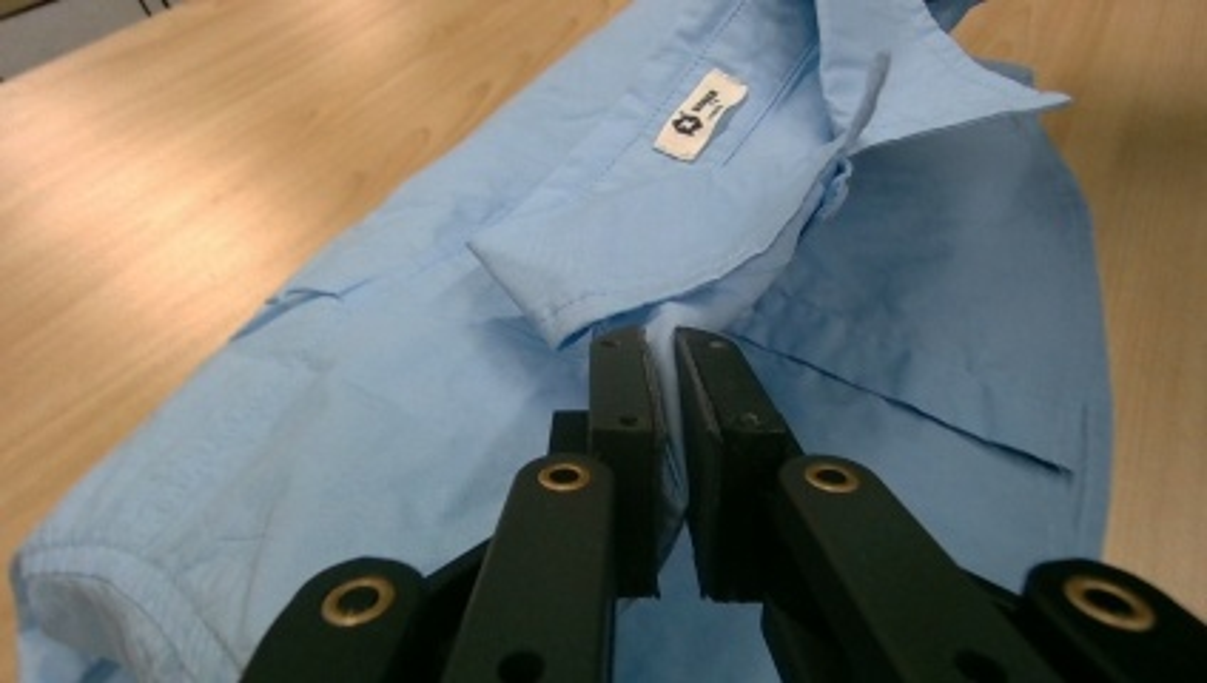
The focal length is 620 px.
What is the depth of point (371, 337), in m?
0.23
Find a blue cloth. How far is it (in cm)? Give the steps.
Position in the image: (866, 234)
Edges: (202, 368), (1092, 261)
Span in the image = sqrt((1092 - 202)**2 + (368 - 261)**2) = 896 px
Actual span ~ 33.8 cm
Distance from the camera = focal length * actual span / span in the image = 620 * 33.8 / 896 = 23.4 cm
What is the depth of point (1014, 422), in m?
0.20
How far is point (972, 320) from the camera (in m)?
0.22
